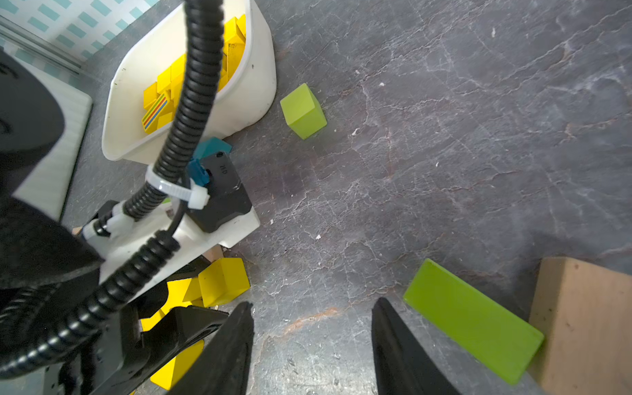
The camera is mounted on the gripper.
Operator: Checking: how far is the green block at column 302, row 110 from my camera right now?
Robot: 20 cm
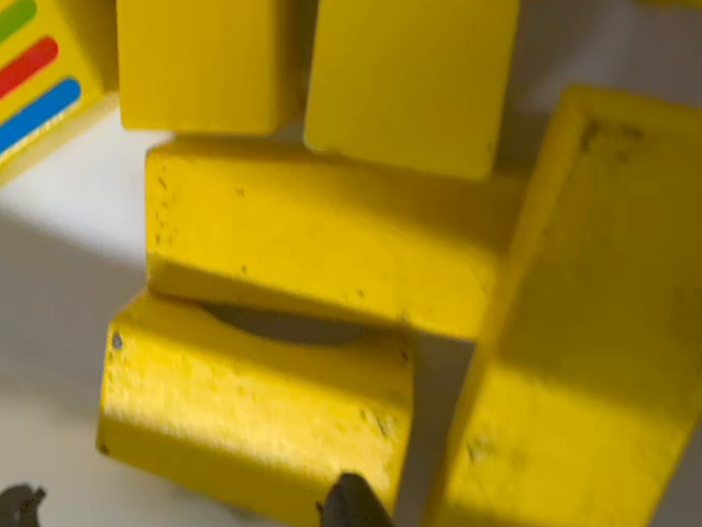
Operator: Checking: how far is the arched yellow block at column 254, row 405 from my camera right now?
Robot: 14 cm
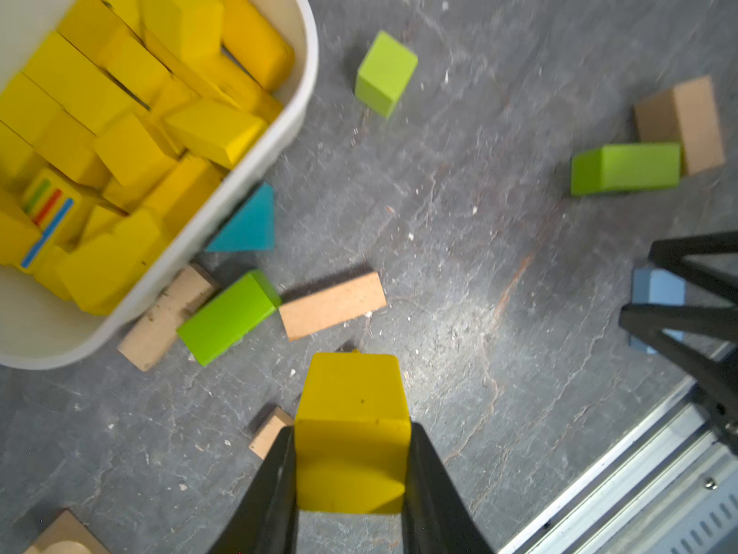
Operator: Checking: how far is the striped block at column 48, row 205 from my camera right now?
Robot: 17 cm
